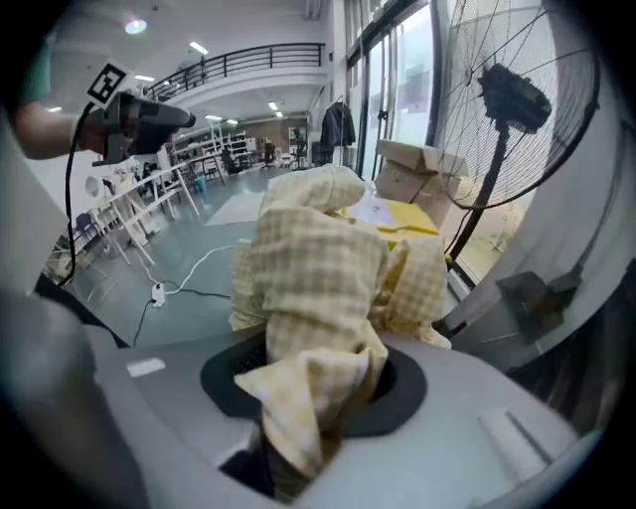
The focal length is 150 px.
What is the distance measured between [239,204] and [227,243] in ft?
3.19

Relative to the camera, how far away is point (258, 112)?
4060 mm

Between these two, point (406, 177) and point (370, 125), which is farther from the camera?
point (370, 125)

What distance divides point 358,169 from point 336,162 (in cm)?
94.0

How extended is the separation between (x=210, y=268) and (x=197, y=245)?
505 millimetres

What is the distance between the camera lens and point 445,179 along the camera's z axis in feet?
2.06

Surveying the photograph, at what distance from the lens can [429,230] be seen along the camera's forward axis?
0.43 m

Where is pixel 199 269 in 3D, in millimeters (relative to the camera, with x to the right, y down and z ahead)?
(-947, 177, 1054)

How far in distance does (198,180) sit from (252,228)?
271.4cm

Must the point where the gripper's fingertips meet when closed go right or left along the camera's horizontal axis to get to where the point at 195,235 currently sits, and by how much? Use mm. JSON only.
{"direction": "left", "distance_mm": 1378}

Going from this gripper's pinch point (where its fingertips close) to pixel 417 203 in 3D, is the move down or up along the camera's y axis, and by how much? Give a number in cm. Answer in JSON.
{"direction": "up", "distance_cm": 30.5}

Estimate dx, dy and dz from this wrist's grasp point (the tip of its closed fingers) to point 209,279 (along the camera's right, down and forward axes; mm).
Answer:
(-778, 182, 870)

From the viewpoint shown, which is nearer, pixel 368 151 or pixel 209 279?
pixel 209 279

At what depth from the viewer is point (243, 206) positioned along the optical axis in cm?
196.1

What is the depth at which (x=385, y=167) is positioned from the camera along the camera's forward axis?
3.303 feet

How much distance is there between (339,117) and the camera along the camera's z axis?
2015 millimetres

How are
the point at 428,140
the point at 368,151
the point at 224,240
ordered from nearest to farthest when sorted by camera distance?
the point at 428,140
the point at 224,240
the point at 368,151

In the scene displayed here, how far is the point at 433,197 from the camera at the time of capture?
2.289 feet

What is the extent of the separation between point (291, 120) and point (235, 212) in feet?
15.77

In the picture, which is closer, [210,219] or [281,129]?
[210,219]

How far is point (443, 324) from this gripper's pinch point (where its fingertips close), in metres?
1.01

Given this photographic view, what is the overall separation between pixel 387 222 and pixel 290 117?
6.04 meters

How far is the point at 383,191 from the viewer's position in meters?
0.98

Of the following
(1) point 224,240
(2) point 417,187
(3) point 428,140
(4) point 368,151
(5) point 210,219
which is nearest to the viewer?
(2) point 417,187

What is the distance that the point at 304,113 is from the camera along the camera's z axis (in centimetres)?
421.4

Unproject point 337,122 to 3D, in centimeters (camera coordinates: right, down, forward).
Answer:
(39.2, -210.9, 206.3)

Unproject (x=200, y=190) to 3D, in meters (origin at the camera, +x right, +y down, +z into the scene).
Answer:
(-2.670, -1.364, 2.891)
